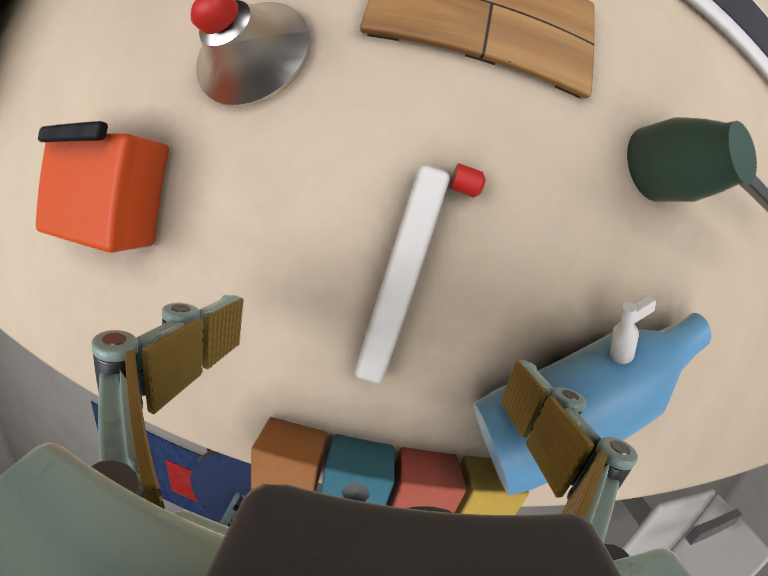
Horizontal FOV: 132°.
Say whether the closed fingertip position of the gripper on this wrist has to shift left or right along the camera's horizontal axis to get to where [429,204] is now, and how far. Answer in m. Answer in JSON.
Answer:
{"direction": "right", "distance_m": 0.034}

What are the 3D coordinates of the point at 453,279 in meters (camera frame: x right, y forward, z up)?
(0.052, 0.243, 0.006)

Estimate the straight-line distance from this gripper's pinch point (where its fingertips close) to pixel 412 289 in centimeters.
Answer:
5.3

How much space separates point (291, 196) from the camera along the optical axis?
234 mm

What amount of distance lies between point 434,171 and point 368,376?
0.151 metres

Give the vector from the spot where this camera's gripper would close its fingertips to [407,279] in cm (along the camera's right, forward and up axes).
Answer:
(2.0, 2.1, 4.7)

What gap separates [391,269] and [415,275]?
0.054ft

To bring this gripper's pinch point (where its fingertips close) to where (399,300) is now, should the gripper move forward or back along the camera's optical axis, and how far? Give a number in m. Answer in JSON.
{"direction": "forward", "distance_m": 0.024}

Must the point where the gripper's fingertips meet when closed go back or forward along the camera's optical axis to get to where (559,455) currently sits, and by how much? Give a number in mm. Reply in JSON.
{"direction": "back", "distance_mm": 75}

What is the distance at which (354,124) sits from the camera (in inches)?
8.74

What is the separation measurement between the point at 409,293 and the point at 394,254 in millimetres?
28

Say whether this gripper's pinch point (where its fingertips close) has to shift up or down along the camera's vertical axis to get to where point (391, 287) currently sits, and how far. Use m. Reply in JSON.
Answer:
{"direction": "up", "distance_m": 0.042}

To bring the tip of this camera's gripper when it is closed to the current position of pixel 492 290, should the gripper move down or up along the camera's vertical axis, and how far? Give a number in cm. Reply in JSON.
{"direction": "up", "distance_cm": 3.9}

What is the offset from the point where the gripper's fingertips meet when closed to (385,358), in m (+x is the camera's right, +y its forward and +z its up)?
(0.006, 0.033, -0.009)

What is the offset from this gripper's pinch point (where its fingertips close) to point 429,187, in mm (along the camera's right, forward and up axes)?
(34, 9, 107)

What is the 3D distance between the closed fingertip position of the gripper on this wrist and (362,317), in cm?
5.4

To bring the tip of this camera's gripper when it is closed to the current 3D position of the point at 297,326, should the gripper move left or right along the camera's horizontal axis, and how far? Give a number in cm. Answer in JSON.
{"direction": "left", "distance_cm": 6.3}

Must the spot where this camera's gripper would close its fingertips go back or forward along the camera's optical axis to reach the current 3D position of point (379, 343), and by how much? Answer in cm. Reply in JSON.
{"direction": "forward", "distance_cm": 3.0}

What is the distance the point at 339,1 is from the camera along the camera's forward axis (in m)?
0.199

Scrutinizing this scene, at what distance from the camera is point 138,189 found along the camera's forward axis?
20.0cm
